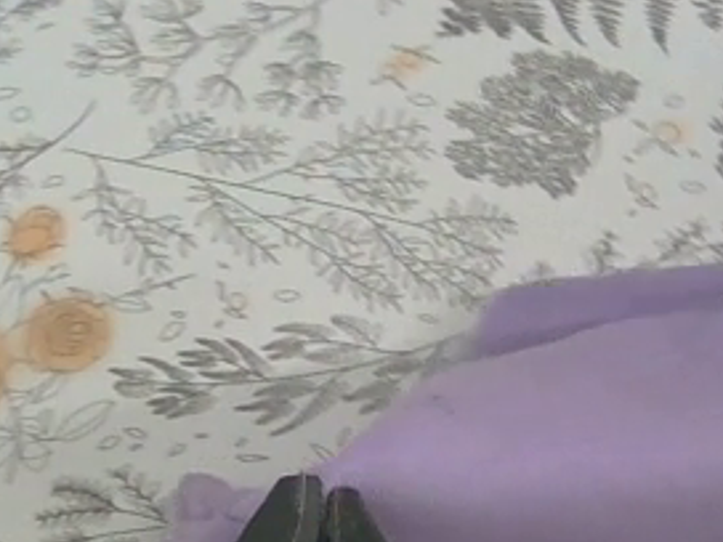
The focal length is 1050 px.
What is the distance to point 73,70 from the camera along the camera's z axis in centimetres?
38.2

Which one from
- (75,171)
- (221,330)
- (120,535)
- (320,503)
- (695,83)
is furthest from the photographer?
(695,83)

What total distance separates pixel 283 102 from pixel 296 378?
0.10m

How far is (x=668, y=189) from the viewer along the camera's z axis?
0.37 m

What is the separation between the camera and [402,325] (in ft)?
1.13

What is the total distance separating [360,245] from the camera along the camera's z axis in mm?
357

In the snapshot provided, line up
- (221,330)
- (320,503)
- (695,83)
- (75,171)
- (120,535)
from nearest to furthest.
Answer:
(320,503)
(120,535)
(221,330)
(75,171)
(695,83)

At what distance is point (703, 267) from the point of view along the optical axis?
1.084 feet

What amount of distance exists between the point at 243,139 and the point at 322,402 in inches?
3.97

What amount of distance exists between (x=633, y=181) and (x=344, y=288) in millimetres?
109

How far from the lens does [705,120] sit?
38.3 cm

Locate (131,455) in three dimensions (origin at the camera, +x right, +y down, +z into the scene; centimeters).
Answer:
(-7.2, 5.8, 32.3)

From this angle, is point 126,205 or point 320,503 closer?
point 320,503

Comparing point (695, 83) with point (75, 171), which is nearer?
point (75, 171)

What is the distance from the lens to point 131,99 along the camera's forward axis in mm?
377

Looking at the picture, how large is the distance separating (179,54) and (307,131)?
0.06 metres

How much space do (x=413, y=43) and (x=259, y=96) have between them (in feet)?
0.20

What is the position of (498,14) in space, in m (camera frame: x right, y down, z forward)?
(0.050, -0.094, 0.398)

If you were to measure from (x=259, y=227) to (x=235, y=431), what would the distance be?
7.2cm

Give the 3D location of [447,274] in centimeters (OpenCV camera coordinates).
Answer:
(2.9, 0.2, 35.3)

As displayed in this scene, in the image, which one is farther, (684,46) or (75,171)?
(684,46)

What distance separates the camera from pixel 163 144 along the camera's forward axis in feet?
1.22

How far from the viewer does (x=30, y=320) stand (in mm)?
341
